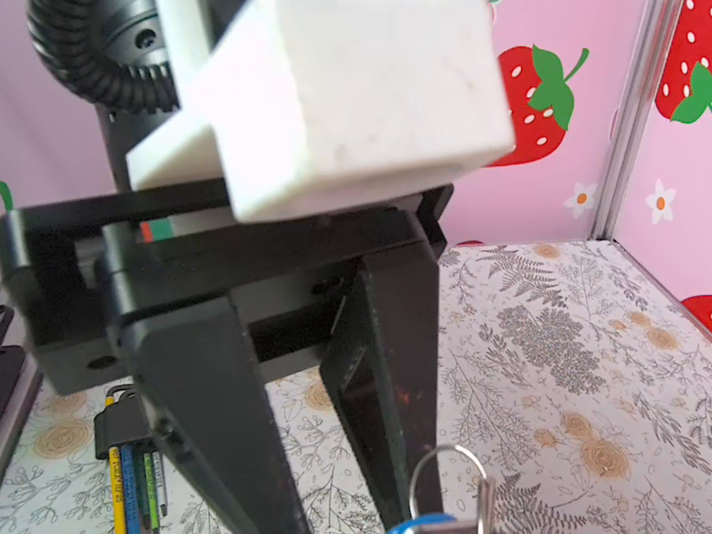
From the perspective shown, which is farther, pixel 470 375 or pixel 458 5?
pixel 470 375

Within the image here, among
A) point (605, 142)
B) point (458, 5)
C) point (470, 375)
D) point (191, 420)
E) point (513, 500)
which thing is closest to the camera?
point (458, 5)

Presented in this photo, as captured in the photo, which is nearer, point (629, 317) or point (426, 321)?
point (426, 321)

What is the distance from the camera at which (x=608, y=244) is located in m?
0.815

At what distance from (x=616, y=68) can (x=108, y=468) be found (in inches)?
29.52

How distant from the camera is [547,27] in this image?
2.314 ft

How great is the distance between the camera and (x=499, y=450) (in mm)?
484

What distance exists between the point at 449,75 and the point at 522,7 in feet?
2.362

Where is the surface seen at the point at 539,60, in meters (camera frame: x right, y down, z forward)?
(0.256, -0.270, 0.725)

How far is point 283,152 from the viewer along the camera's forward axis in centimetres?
6.6

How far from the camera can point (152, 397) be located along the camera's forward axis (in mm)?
119

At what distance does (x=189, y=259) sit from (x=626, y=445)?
1.600ft

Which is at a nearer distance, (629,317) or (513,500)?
(513,500)

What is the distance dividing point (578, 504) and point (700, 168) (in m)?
0.472

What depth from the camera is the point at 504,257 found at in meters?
0.762

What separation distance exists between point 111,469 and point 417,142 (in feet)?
1.496

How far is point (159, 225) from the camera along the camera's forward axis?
5.05 inches

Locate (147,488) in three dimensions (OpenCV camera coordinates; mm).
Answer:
(-146, 153, 459)

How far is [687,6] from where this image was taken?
668 millimetres

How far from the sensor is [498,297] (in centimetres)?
68.1

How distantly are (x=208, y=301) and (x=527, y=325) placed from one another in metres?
0.565

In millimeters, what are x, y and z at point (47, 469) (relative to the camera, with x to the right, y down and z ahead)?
(-222, 142, 484)

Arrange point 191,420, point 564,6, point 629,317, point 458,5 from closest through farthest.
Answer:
point 458,5 → point 191,420 → point 629,317 → point 564,6
